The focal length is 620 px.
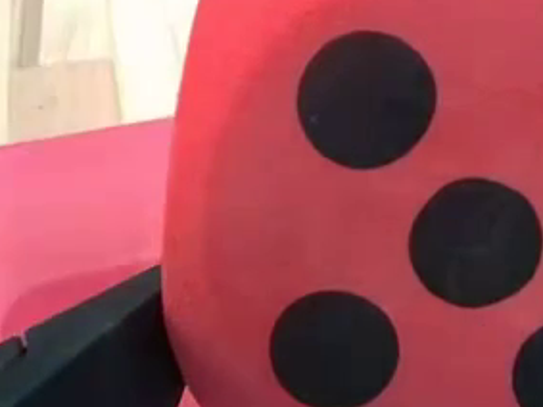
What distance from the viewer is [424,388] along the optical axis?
0.277 feet

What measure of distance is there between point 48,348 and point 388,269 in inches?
1.64

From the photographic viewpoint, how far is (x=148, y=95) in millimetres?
315

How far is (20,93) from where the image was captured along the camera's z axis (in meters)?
0.316

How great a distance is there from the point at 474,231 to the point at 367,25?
0.097ft

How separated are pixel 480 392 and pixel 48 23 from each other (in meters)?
0.321

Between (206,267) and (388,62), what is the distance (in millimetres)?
36

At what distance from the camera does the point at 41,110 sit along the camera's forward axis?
0.310 m

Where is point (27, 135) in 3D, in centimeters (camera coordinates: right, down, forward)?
(-10.8, -3.1, 30.2)

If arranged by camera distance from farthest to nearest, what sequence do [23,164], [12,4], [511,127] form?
[12,4] → [23,164] → [511,127]

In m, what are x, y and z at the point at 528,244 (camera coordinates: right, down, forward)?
(0.034, 0.006, 0.078)

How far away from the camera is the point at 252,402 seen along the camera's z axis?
89 millimetres

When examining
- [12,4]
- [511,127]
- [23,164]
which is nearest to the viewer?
[511,127]

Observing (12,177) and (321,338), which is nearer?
(321,338)

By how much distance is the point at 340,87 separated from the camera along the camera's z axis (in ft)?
0.254

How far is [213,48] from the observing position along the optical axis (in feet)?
0.264

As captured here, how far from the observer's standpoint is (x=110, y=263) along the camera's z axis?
0.830 feet

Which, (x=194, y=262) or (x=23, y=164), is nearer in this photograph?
(x=194, y=262)

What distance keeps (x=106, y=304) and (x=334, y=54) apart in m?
0.046

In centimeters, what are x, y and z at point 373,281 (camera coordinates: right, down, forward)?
(1.4, 1.0, 8.2)

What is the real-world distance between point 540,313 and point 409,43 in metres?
0.040

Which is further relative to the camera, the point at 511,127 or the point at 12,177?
the point at 12,177

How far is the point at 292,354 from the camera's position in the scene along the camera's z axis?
8.6 cm
